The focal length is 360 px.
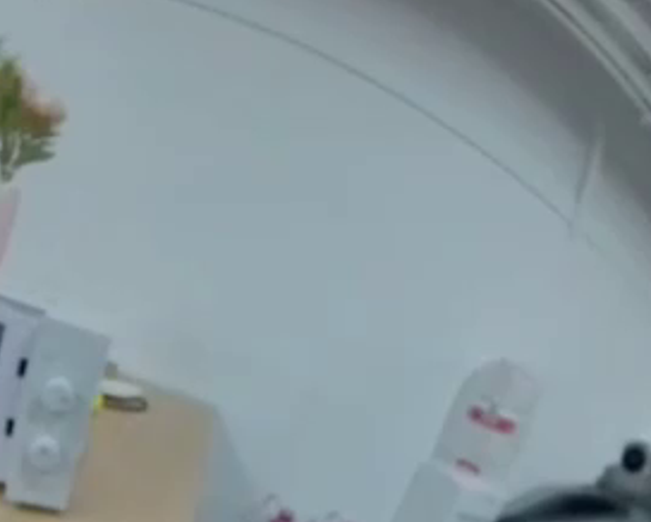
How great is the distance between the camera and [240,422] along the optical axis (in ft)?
3.76

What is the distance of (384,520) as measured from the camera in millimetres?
1201

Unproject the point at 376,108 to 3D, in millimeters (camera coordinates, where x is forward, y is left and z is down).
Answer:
(1498, -203, -624)

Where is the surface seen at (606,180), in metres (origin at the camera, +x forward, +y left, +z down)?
(1.842, -1.587, -0.557)

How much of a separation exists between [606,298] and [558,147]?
0.85 metres

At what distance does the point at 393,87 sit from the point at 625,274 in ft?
5.38

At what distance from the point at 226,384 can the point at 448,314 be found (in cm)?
90.7

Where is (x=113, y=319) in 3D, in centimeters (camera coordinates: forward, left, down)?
(110.5, 70.6, 16.2)

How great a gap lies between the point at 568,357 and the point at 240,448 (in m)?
1.61

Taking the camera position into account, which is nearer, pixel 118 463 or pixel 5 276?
pixel 118 463

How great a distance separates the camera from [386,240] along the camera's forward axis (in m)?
1.40

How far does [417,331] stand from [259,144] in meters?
0.91

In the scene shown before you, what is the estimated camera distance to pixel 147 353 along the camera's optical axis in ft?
3.65

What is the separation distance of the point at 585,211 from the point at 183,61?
77.50 inches

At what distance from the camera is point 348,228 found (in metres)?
1.37

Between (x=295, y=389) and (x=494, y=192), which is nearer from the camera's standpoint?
(x=295, y=389)

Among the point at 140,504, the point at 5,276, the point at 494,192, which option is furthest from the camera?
the point at 494,192

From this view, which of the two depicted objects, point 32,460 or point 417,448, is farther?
point 417,448

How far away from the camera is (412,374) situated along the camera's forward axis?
133.4 cm

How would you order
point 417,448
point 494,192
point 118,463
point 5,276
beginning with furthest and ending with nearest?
point 494,192 > point 417,448 > point 5,276 > point 118,463

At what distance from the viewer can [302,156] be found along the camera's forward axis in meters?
1.37

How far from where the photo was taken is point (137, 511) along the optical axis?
1.316 feet

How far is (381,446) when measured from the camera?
125.1 cm
